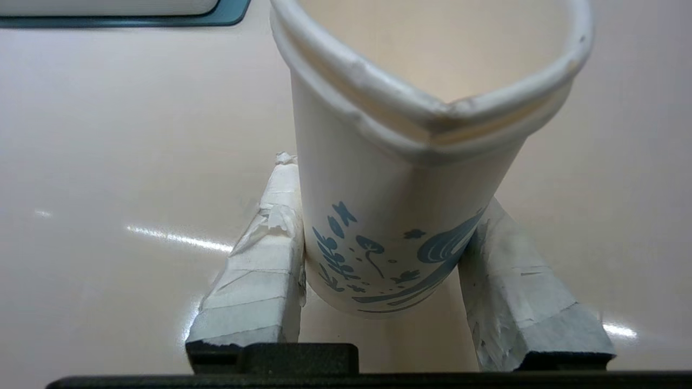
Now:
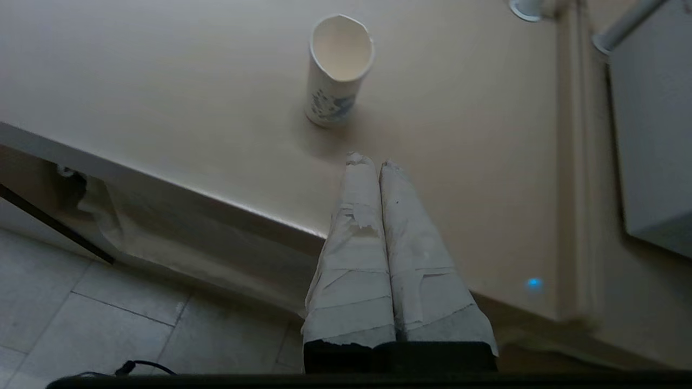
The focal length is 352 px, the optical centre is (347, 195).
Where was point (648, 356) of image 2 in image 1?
out of view
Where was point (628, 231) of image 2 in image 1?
out of view
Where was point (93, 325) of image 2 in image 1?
out of view
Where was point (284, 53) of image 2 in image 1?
[268, 139]
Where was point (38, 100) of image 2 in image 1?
out of view
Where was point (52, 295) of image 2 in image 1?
out of view
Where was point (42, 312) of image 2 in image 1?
out of view
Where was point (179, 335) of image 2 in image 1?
out of view
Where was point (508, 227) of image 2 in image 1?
out of view
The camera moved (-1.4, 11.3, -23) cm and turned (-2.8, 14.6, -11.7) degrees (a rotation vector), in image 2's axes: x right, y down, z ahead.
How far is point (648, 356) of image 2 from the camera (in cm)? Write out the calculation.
Same point in image 1: out of view, so can't triangulate
Depth ~ 34.6 cm
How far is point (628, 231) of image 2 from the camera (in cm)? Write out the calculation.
Same point in image 1: out of view, so can't triangulate
Depth ~ 38.8 cm
